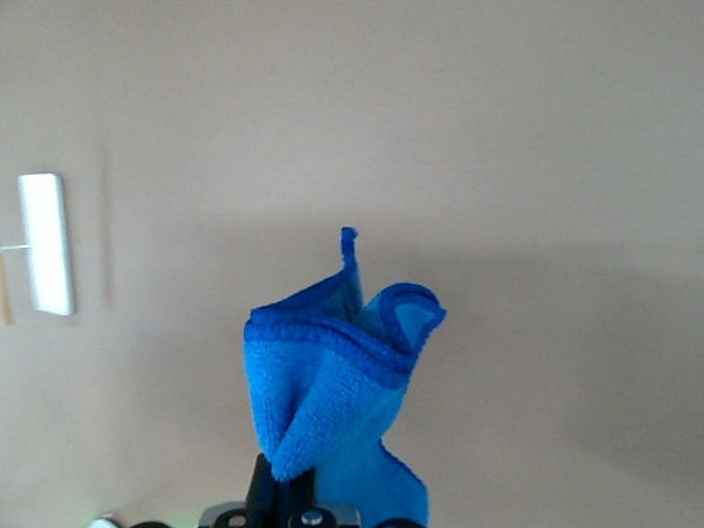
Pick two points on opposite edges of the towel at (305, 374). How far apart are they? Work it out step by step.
Actual span ≈ 4.8 cm
Endpoints: (247, 370), (407, 383)
Span in the image = √((407 − 247)² + (383 − 370)²) = 161 px
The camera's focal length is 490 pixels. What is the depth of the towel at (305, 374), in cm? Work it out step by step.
Depth = focal length × actual span ÷ span in the image = 490 × 4.8 ÷ 161 = 14.6 cm
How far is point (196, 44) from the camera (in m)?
0.578
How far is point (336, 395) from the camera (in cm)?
14.1
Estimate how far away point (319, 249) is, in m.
0.522
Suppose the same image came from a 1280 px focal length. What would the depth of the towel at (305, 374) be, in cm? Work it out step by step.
Depth = focal length × actual span ÷ span in the image = 1280 × 4.8 ÷ 161 = 38.2 cm
